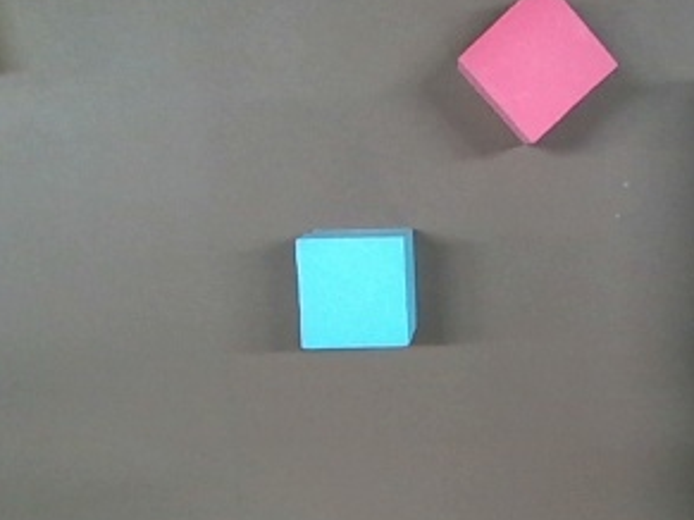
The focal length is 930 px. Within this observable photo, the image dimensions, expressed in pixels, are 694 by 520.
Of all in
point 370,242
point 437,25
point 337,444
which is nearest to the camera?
point 370,242

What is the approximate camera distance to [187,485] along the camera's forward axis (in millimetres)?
586

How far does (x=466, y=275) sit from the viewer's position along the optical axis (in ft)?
1.81

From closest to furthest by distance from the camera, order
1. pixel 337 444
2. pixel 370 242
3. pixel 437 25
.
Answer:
pixel 370 242
pixel 437 25
pixel 337 444

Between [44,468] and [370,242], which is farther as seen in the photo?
[44,468]

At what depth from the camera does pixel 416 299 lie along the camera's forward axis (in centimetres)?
55.4

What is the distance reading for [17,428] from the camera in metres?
0.59

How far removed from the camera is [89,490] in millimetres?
594

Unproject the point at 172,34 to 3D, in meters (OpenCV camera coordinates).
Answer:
(-0.098, -0.129, 0.556)

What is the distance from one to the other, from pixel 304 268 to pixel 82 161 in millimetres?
162

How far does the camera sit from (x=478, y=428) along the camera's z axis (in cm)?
56.0

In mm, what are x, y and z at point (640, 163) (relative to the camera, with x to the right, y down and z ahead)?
(173, -57, 531)

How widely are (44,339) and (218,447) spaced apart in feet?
0.41

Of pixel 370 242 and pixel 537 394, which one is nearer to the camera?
pixel 370 242

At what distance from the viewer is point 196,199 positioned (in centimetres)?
56.5

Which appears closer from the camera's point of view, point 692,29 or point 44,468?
point 692,29

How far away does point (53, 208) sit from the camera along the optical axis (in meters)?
0.58

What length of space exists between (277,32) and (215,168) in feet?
0.28

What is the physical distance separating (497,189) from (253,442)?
21.6 centimetres

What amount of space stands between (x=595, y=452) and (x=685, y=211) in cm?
15.7

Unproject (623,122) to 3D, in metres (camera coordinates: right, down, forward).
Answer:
(0.162, -0.080, 0.530)

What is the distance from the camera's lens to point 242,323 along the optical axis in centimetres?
57.0
